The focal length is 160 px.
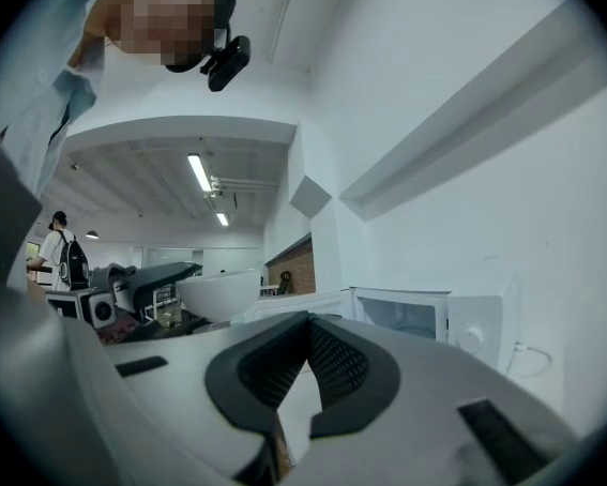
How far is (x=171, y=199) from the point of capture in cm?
358.8

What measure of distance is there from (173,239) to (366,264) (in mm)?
5740

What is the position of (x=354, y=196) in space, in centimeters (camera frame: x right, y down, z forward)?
(28.1, -25.4, 83.9)

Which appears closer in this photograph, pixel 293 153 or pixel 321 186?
pixel 321 186

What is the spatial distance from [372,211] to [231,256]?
16.372ft

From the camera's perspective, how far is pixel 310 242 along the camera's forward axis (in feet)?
5.513

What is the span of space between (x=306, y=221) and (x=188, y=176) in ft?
10.101

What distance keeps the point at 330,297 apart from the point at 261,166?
2.843 m

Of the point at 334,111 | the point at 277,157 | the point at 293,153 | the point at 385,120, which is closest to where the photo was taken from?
the point at 385,120

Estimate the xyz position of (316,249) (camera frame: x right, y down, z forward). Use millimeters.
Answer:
(86, 47, 1087)

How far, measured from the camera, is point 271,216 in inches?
143.25

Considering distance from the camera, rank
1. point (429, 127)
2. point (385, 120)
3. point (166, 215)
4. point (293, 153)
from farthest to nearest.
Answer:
1. point (166, 215)
2. point (293, 153)
3. point (385, 120)
4. point (429, 127)

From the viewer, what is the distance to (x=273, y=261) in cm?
406.7

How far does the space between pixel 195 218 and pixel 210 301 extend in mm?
5811

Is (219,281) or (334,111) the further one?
(334,111)

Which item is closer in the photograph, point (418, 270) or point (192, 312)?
point (192, 312)

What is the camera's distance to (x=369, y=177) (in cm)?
64.9

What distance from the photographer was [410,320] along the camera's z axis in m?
0.543

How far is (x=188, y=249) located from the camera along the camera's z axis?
4558 millimetres

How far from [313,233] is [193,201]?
4.233 m

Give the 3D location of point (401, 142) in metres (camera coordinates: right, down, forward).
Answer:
(0.331, -0.334, 0.434)

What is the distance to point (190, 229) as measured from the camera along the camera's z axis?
4.632m

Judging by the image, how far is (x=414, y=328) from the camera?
0.485 meters
